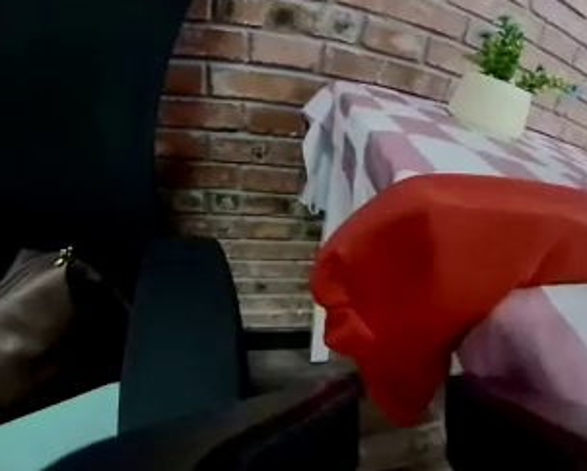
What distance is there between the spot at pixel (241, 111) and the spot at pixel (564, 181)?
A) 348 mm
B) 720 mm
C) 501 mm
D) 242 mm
C) 501 mm
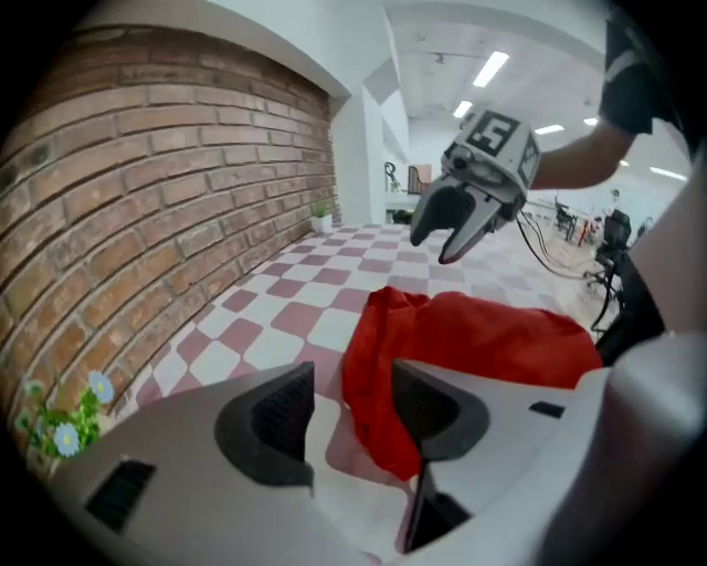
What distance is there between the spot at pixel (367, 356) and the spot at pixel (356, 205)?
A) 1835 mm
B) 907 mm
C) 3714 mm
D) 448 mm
B) 907 mm
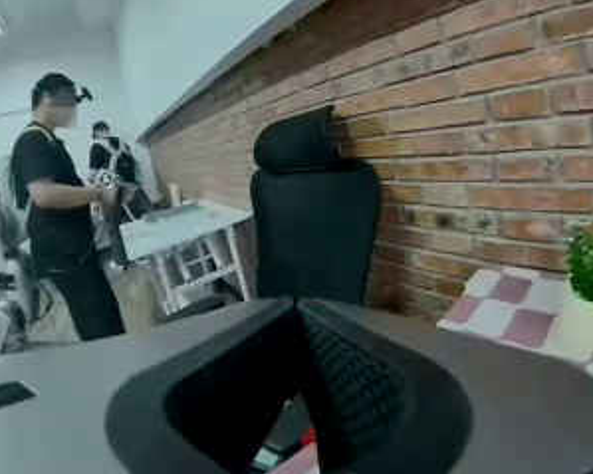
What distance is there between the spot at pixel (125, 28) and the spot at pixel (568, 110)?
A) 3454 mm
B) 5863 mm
A) 3454 mm
